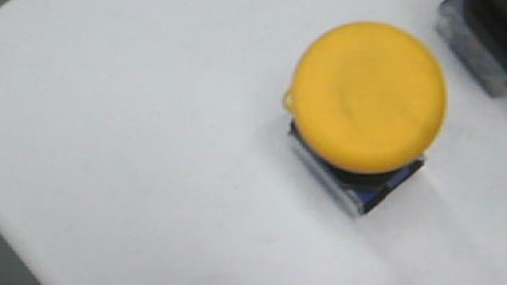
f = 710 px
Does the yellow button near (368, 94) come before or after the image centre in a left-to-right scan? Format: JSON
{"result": "after"}

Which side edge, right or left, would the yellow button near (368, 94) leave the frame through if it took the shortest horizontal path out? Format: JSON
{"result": "right"}

